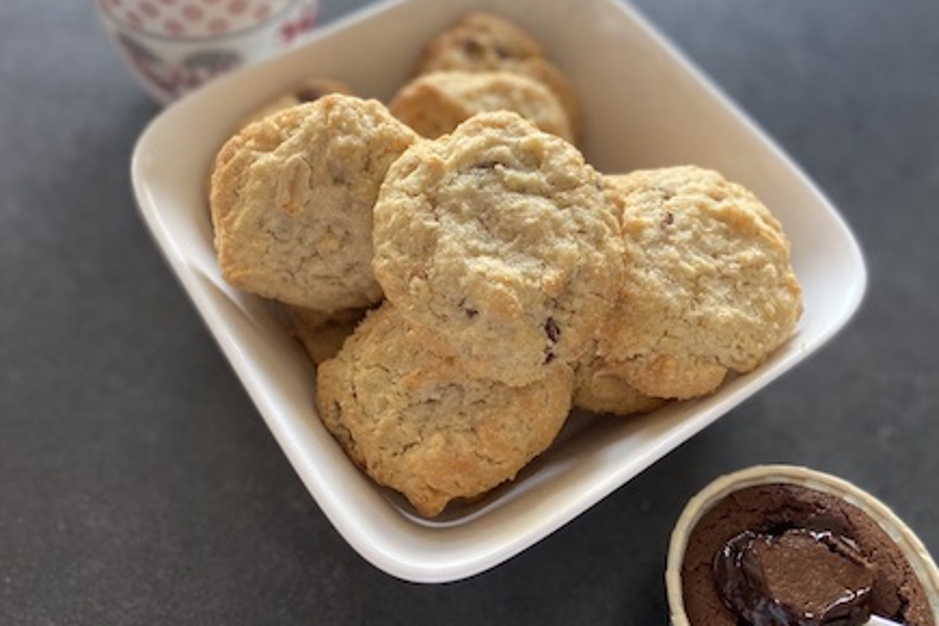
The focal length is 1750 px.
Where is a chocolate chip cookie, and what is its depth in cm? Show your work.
Position in the image: (432, 413)
Edge pixels: (318, 378), (547, 445)
Apparent size = sqrt((547 - 318)**2 + (445 - 378)**2) = 239 px
Physical size ~ 6.6 cm
Depth = focal length * physical size / apparent size = 1750 * 6.6 / 239 = 48.3 cm
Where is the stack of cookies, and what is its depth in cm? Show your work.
Position in the image: (491, 264)
Edge pixels: (210, 203), (793, 329)
Apparent size = sqrt((793 - 210)**2 + (329 - 203)**2) = 596 px
Physical size ~ 16.7 cm
Depth = focal length * physical size / apparent size = 1750 * 16.7 / 596 = 49.0 cm
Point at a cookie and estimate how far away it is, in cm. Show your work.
Position in the image: (499, 245)
Edge pixels: (426, 141), (577, 357)
Apparent size = sqrt((577 - 426)**2 + (357 - 141)**2) = 264 px
Physical size ~ 7.1 cm
Depth = focal length * physical size / apparent size = 1750 * 7.1 / 264 = 47.1 cm
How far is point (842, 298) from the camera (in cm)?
51.1
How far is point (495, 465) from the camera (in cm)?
48.6
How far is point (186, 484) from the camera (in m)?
0.556
